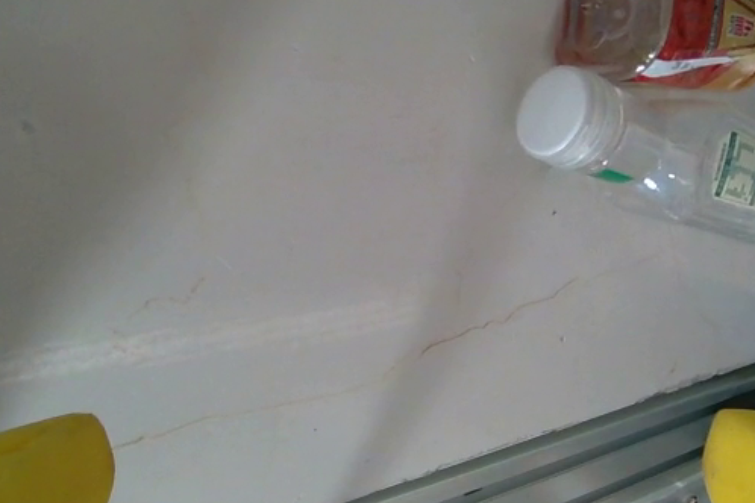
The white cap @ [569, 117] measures 0.040 m across.
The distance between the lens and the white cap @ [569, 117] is 0.232 m.
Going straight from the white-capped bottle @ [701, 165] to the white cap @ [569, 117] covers 0.072 m.
